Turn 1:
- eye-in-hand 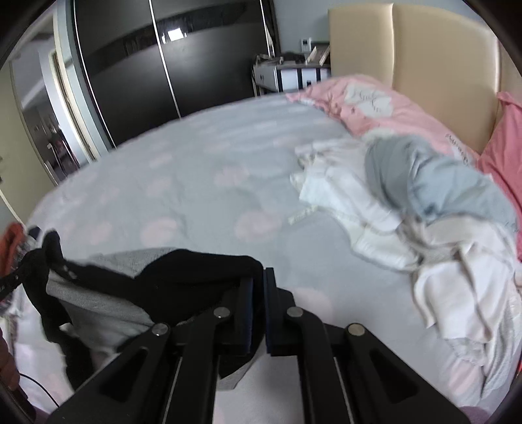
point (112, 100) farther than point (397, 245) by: 941 mm.
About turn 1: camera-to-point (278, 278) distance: 243 mm.
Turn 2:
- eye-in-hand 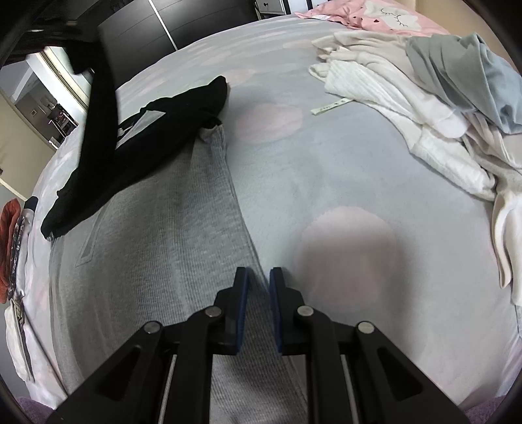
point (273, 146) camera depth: 169 mm.
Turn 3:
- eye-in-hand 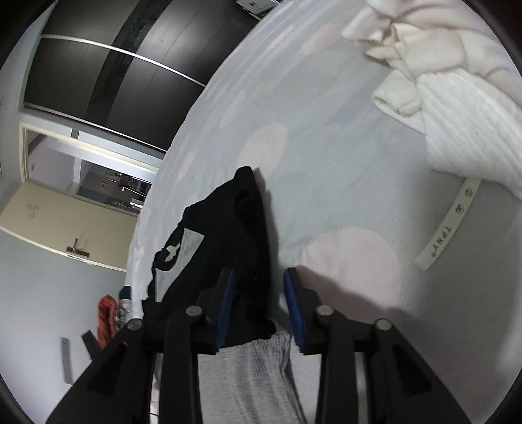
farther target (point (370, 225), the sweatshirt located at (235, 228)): The sweatshirt located at (235, 228).
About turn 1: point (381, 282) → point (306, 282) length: 98 mm.
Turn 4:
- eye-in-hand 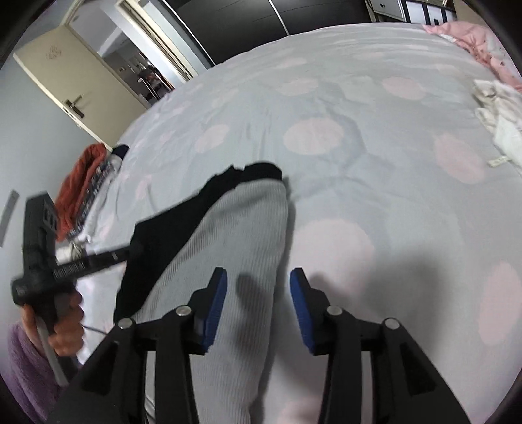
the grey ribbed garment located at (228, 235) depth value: 179 mm.
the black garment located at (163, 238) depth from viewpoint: 228 mm.
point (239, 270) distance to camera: 155 mm.
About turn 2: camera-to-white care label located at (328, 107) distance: 176 mm.
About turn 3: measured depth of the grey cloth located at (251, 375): 124 mm.
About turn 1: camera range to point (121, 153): 665 mm.
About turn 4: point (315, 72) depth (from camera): 288 mm.
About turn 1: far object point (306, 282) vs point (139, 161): Point (139, 161).
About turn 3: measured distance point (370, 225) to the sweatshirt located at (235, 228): 110 mm.
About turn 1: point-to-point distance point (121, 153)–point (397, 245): 941 mm.
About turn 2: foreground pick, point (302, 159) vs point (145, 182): Point (302, 159).
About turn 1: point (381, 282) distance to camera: 210 mm.
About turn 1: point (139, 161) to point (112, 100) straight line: 1394 mm.
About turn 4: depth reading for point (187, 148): 339 mm.
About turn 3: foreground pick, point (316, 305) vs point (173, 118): Point (316, 305).
